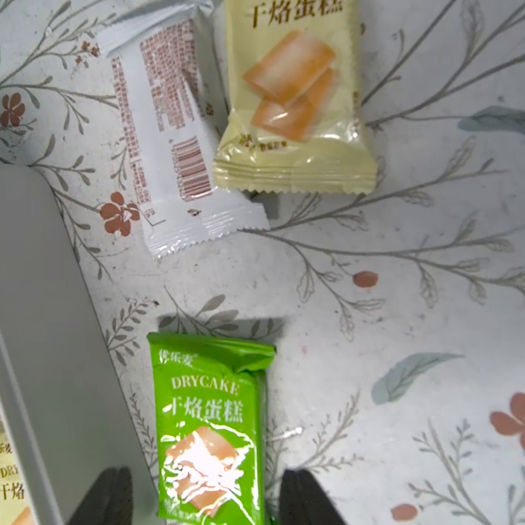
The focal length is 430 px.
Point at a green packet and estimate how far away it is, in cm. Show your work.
Position in the image: (209, 373)
Edge pixels: (157, 439), (263, 437)
Apparent span = √((263 - 157)² + (439 - 437)²) = 106 px
Physical span ≈ 4.3 cm
Depth = focal length · physical span / apparent span = 430 · 4.3 / 106 = 17.4 cm
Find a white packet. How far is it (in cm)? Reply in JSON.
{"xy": [158, 51], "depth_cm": 16.2}
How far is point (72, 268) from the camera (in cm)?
19.4
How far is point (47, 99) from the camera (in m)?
0.200
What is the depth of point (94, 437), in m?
0.171
